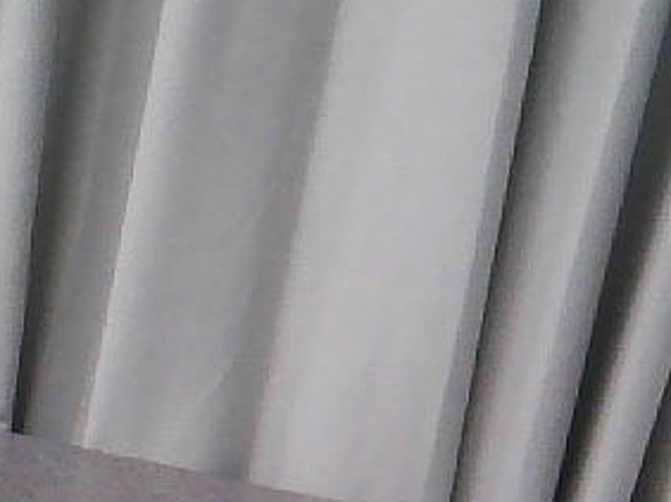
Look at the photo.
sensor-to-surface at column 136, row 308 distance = 29.3in.
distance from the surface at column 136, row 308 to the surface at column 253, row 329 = 3.1in.
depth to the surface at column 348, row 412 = 30.0in.
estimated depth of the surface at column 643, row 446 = 30.1in.
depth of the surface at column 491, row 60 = 27.9in.
